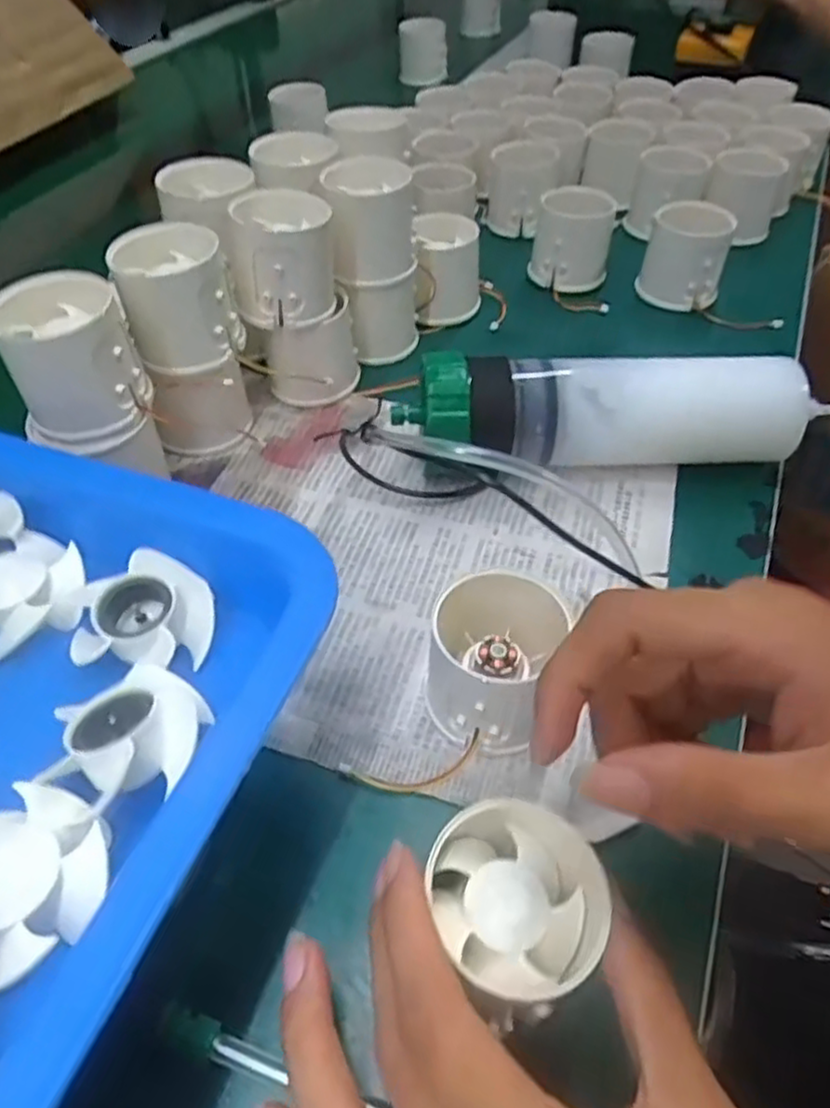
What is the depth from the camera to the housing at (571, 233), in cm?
50.1
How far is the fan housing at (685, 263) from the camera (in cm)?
48.3
